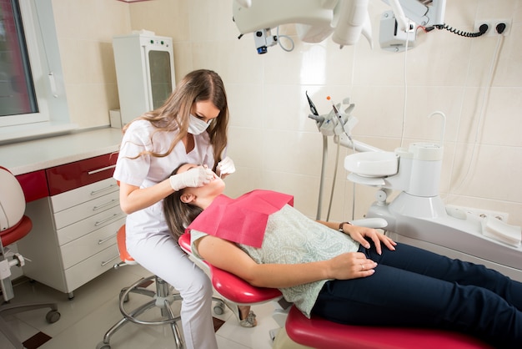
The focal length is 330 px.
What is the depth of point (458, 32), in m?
1.661
